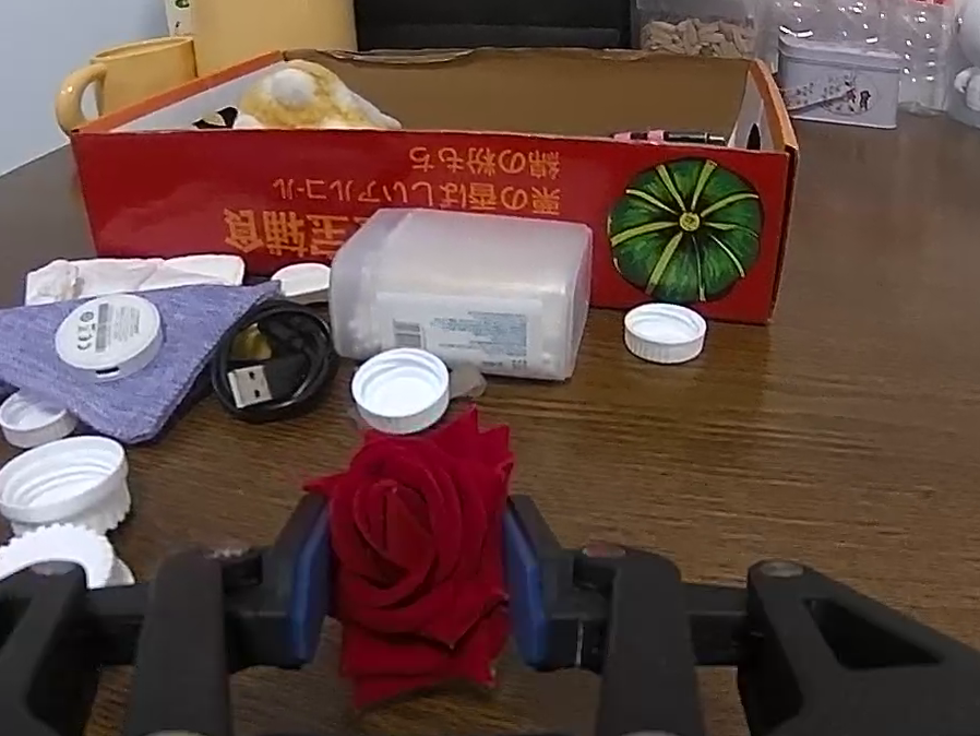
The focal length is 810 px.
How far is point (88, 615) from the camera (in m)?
0.09
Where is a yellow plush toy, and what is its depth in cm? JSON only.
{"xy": [302, 94], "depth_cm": 38.1}
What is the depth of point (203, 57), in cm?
63.8
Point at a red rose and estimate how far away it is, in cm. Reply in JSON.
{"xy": [417, 508], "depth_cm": 13.3}
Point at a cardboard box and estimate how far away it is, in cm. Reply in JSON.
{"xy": [684, 202], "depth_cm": 28.3}
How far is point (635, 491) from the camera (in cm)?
21.9
